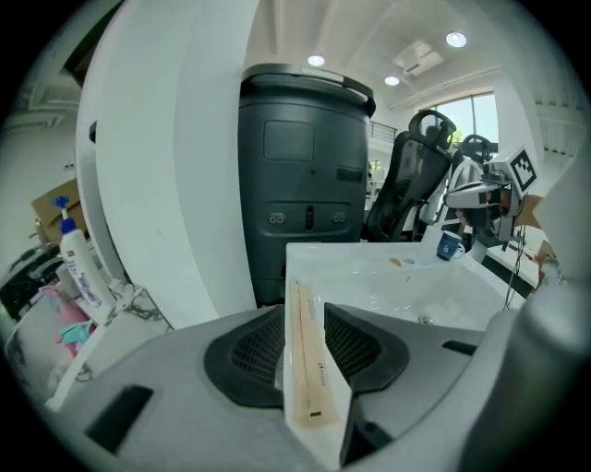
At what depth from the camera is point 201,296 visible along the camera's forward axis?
0.202 metres

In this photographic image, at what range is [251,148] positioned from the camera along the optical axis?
37.4 cm

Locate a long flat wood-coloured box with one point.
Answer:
(302, 350)

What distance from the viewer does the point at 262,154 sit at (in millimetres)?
385

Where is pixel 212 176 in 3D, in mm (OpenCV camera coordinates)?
(-152, -105, 213)

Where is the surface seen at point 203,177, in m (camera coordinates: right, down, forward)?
(-0.149, -0.092, 0.185)

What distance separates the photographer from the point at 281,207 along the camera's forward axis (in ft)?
1.500

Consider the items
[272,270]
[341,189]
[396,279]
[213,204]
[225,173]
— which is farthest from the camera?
[272,270]

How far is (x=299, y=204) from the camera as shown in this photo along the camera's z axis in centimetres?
46.3

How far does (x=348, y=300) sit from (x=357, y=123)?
0.578 metres

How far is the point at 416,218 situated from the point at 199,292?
1.079m

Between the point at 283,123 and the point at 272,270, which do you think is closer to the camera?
the point at 283,123

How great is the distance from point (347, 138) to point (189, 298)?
61.5 cm

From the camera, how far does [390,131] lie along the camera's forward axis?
13.792 ft

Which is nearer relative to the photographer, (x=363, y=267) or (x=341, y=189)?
(x=363, y=267)

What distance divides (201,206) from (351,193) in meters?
0.473

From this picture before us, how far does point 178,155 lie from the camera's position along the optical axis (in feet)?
0.398

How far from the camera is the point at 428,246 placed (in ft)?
1.119
